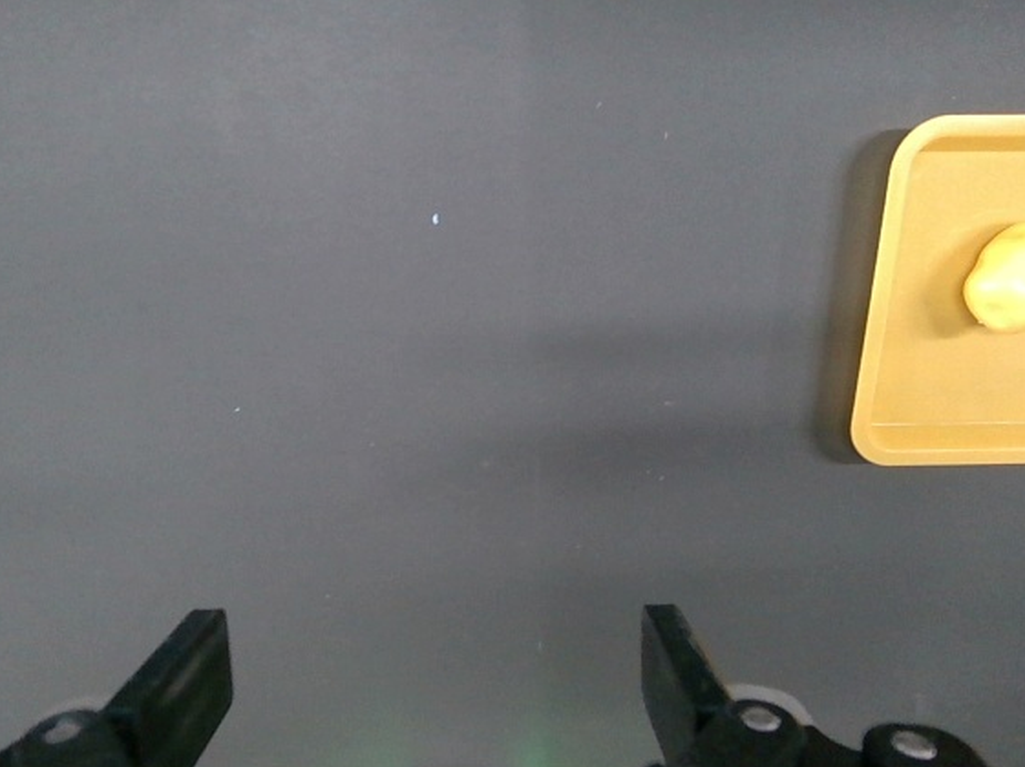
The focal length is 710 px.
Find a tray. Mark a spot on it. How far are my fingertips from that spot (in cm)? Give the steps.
Where the fingertips would meet: pixel (438, 653), depth: about 16.4 cm
Tray: pixel (954, 391), depth: about 57.2 cm
Forward = object depth - fingertip depth = 57.2 - 16.4 = 40.8 cm
Right of the fingertips: about 39.5 cm
Down from the fingertips: about -5.7 cm
Distance = sqrt(forward^2 + right^2 + down^2) = sqrt(40.8^2 + 39.5^2 + (-5.7)^2) = 57.1 cm
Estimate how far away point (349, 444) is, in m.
0.579
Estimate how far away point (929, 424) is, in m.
0.579
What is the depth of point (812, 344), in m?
0.562
